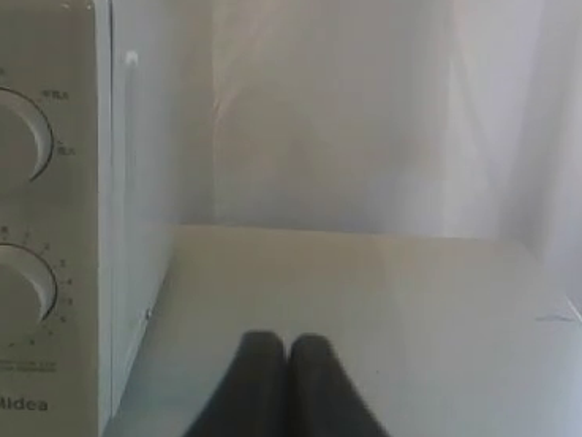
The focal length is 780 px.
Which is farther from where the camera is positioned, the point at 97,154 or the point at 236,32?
the point at 236,32

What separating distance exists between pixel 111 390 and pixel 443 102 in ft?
1.30

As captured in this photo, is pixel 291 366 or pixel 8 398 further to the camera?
pixel 8 398

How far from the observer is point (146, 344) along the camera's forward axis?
52.8cm

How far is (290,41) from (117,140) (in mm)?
307

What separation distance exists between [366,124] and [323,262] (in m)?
0.13

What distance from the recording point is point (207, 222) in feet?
2.38

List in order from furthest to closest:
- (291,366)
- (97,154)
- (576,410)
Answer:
(576,410) > (97,154) > (291,366)

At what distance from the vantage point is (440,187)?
2.365ft

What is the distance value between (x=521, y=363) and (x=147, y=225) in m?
0.26

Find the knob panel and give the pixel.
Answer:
(5, 203)

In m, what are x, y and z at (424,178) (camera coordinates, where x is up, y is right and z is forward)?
(0.037, 0.123, 0.716)

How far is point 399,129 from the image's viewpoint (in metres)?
0.69

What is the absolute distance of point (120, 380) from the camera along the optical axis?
45.4 centimetres

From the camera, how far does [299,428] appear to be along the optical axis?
0.09 metres

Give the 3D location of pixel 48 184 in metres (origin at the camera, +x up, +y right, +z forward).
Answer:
(0.015, -0.107, 0.343)

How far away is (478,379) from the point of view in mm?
502

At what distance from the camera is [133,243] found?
0.46m
